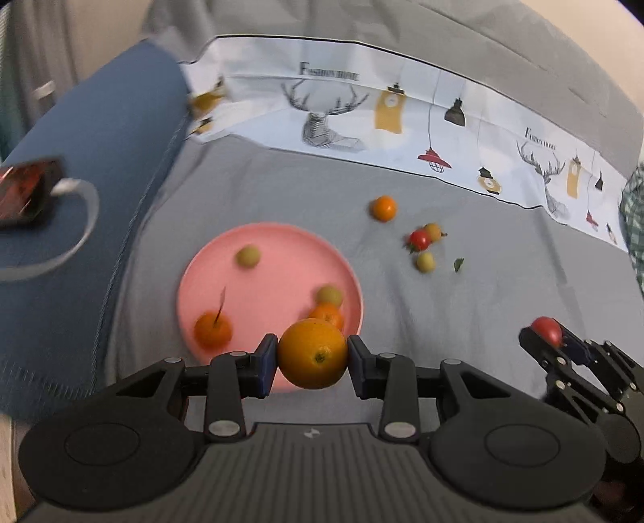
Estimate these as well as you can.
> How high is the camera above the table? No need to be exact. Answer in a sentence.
The lens's height over the table is 312 mm.
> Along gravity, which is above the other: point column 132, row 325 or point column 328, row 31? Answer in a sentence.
The one that's higher is point column 328, row 31.
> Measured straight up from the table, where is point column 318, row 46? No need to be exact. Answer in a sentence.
Point column 318, row 46 is 149 mm above the table.
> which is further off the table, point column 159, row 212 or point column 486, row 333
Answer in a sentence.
The one that's higher is point column 159, row 212.
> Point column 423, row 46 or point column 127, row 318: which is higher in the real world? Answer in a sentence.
The one that's higher is point column 423, row 46.
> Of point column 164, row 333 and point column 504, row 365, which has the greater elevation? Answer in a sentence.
Of point column 164, row 333 and point column 504, row 365, point column 164, row 333 is higher.
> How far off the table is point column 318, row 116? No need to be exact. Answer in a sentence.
Relative to the table, the height of point column 318, row 116 is 25 mm.
